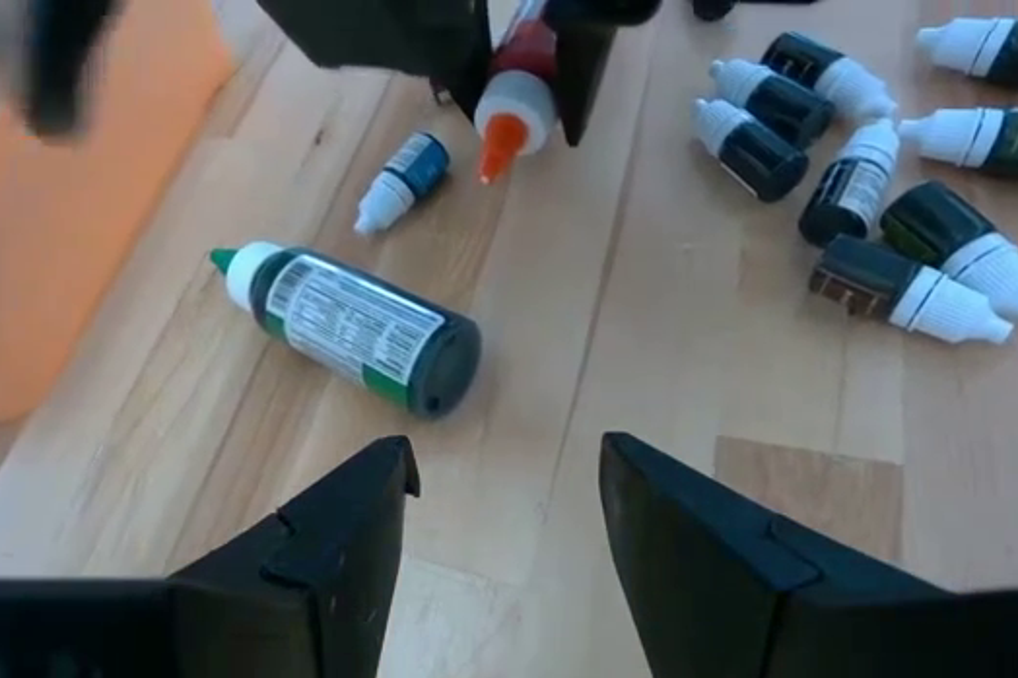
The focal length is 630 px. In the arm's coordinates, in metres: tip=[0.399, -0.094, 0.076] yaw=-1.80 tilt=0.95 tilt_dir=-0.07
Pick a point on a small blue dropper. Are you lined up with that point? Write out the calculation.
Small blue dropper: at (405, 179)
Where the gripper would land if it went straight down: (550, 578)
Offset right in the image ≈ -0.041 m
Offset up in the image ≈ 0.151 m
Image right, in the arm's axes = (cos(yaw), sin(yaw)) = (cos(-1.80), sin(-1.80)) = (-0.227, -0.974)
Image up, in the arm's axes = (-sin(yaw), cos(yaw)) = (0.974, -0.227)
Move = offset right × image right + offset up × image up = -0.041 × (-0.227, -0.974) + 0.151 × (0.974, -0.227) = (0.156, 0.006) m
Goal = tip + move = (0.399, -0.094) + (0.156, 0.006) = (0.555, -0.088) m
Distance to move = √(0.156² + 0.006²) = 0.156 m
Lined up (within 0.02 m)? 0.156 ≥ 0.02, so no
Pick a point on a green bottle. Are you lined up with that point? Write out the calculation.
Green bottle: at (352, 325)
Where the gripper would land if it went straight down: (550, 578)
Offset right in the image ≈ -0.052 m
Offset up in the image ≈ 0.071 m
Image right, in the arm's axes = (cos(yaw), sin(yaw)) = (cos(-1.80), sin(-1.80)) = (-0.227, -0.974)
Image up, in the arm's axes = (-sin(yaw), cos(yaw)) = (0.974, -0.227)
Move = offset right × image right + offset up × image up = -0.052 × (-0.227, -0.974) + 0.071 × (0.974, -0.227) = (0.081, 0.035) m
Goal = tip + move = (0.399, -0.094) + (0.081, 0.035) = (0.480, -0.059) m
Distance to move = √(0.081² + 0.035²) = 0.088 m
Lined up (within 0.02 m)? 0.088 ≥ 0.02, so no
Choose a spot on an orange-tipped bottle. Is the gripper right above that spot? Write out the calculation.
Orange-tipped bottle: at (508, 117)
Where the gripper would land if it went straight down: (550, 578)
Offset right in the image ≈ 0.003 m
Offset up in the image ≈ 0.143 m
Image right, in the arm's axes = (cos(yaw), sin(yaw)) = (cos(-1.80), sin(-1.80)) = (-0.227, -0.974)
Image up, in the arm's axes = (-sin(yaw), cos(yaw)) = (0.974, -0.227)
Move = offset right × image right + offset up × image up = 0.003 × (-0.227, -0.974) + 0.143 × (0.974, -0.227) = (0.139, -0.035) m
Goal = tip + move = (0.399, -0.094) + (0.139, -0.035) = (0.538, -0.129) m
Distance to move = √(0.139² + (-0.035)²) = 0.143 m
Lined up (within 0.02 m)? 0.143 ≥ 0.02, so no
